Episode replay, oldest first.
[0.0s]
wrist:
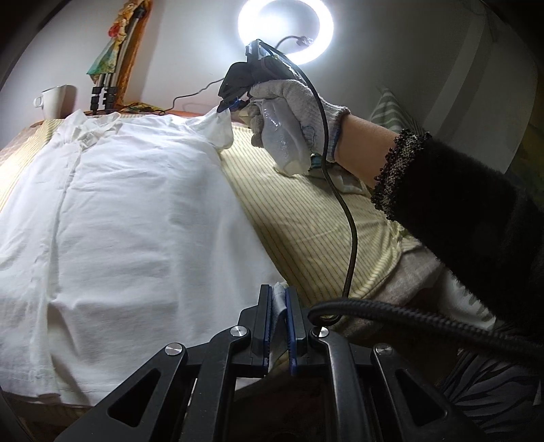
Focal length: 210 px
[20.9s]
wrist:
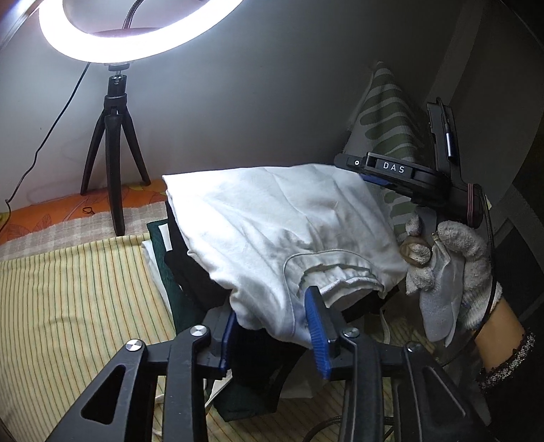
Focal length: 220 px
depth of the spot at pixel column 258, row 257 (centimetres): 12.2
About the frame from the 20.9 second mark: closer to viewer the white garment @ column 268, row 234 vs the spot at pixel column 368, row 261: white garment @ column 268, row 234
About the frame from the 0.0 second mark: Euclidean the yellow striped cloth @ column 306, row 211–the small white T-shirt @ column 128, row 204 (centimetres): 23.7
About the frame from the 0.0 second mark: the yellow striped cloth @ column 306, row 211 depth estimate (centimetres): 30.7
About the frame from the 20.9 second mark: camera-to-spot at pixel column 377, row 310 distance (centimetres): 24.1
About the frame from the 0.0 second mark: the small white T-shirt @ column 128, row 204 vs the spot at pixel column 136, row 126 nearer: small white T-shirt @ column 128, row 204
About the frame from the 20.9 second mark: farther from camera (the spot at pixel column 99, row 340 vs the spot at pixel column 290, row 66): spot at pixel column 290, row 66
